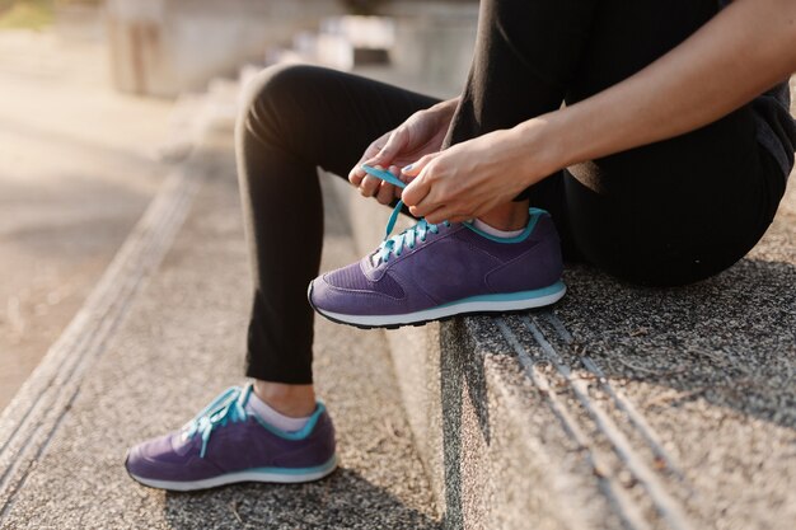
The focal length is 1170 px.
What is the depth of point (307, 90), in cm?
132.4
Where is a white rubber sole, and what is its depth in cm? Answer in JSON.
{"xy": [458, 309], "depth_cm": 117.6}
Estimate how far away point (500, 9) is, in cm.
106.8
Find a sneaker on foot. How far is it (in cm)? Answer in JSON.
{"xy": [443, 275], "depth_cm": 116.0}
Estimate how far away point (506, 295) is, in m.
1.172
